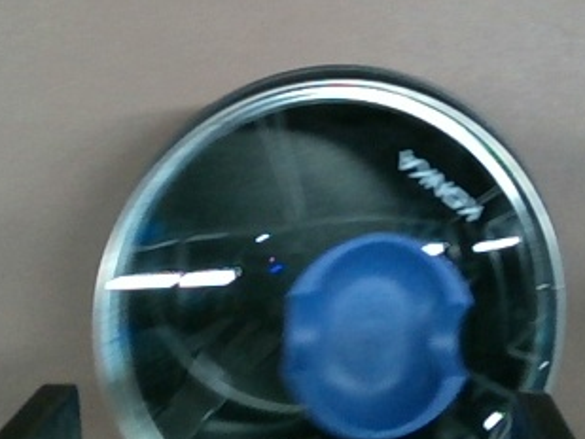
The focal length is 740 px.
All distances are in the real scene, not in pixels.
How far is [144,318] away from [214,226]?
0.040m

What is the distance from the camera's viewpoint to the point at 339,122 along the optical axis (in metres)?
0.258

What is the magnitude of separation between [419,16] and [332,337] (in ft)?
0.599

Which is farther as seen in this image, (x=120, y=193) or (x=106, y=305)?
(x=120, y=193)

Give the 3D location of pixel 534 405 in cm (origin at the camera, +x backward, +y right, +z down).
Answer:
(-14.3, 4.7, 3.6)

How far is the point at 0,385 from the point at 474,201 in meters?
0.222

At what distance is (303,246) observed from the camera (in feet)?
0.867

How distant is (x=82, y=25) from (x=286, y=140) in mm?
127

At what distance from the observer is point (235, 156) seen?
0.849 ft

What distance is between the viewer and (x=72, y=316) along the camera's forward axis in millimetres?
338

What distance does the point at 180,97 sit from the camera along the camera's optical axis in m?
0.335

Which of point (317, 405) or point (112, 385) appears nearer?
point (317, 405)

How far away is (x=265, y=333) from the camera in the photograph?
0.265 metres

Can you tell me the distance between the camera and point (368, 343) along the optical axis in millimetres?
234

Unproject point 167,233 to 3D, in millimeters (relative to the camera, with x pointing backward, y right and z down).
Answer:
(-258, -43, 4)

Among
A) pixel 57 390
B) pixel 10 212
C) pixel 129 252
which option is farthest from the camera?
pixel 10 212

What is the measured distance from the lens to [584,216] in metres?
0.367

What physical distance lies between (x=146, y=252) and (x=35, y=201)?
0.099 m

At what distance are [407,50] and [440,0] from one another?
29 mm

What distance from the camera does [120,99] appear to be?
0.332m

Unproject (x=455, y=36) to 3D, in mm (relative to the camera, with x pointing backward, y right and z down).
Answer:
(-349, 80, -89)

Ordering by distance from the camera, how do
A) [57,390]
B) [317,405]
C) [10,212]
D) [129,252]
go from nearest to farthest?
[57,390], [317,405], [129,252], [10,212]

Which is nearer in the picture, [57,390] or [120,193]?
[57,390]
